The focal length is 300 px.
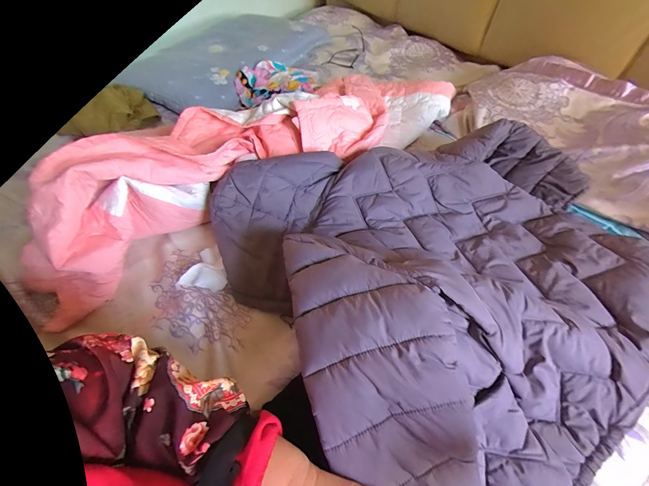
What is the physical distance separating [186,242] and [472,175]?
622 mm

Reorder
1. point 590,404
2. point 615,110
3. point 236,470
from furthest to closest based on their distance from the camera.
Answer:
point 615,110
point 590,404
point 236,470

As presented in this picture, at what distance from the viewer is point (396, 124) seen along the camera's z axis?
2.786 ft

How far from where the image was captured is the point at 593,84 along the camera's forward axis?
77.6cm

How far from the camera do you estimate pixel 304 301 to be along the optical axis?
39.1 centimetres

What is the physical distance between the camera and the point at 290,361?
48.8 cm

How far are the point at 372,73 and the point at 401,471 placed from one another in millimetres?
1183

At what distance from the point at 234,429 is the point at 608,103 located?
105.6 centimetres

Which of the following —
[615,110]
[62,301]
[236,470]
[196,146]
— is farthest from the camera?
[615,110]

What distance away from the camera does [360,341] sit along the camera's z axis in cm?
34.0

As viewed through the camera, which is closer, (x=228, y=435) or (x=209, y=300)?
(x=228, y=435)

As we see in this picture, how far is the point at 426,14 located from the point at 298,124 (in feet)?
3.204

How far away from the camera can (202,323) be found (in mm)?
541

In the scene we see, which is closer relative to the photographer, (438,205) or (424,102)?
(438,205)

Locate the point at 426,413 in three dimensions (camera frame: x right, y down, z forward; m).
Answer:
(0.107, 0.180, 0.320)

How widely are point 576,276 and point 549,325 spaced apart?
180 millimetres

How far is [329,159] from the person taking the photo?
663 millimetres

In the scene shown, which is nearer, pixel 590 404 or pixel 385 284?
pixel 385 284

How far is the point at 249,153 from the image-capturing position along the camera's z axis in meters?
0.697

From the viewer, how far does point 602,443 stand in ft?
1.389

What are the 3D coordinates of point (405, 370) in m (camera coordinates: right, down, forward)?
(0.086, 0.136, 0.323)

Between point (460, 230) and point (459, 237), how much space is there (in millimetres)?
16

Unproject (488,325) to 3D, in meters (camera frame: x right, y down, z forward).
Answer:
(0.207, 0.104, 0.383)
